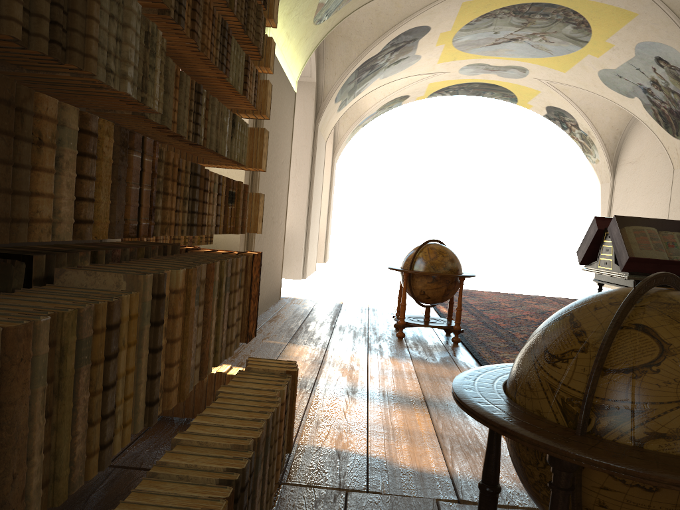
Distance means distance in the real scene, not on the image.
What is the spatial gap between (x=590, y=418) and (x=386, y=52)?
15.8 metres

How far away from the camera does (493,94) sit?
24250 mm

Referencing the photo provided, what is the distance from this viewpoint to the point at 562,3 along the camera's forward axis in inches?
576

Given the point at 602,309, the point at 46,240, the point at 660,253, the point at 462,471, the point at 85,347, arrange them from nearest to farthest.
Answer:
the point at 46,240 → the point at 85,347 → the point at 602,309 → the point at 462,471 → the point at 660,253

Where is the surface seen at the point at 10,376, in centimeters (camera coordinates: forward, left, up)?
(131, 73, -24)

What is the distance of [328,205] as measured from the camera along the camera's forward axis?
23.8 m

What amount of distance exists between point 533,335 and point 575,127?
24.1 metres

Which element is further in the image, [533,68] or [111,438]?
[533,68]

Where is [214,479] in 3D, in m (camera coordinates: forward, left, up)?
(2.10, 0.45, -0.76)

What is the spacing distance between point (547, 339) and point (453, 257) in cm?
654

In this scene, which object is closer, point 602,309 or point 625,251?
point 602,309

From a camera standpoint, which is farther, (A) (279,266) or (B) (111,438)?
(A) (279,266)

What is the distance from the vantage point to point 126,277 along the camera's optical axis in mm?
2086

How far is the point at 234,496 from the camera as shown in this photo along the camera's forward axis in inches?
80.7

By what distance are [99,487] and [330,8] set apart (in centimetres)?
940

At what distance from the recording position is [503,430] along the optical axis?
1.68 metres

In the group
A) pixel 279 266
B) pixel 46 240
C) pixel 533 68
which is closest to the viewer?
pixel 46 240

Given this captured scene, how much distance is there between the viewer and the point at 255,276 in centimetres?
389

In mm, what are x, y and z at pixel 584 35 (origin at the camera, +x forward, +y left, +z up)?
(16282, -6749, 6395)

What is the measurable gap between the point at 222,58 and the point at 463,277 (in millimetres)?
6040

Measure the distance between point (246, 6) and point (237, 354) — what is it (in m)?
4.24

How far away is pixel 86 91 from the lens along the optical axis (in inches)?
67.3

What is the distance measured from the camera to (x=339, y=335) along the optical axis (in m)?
8.23
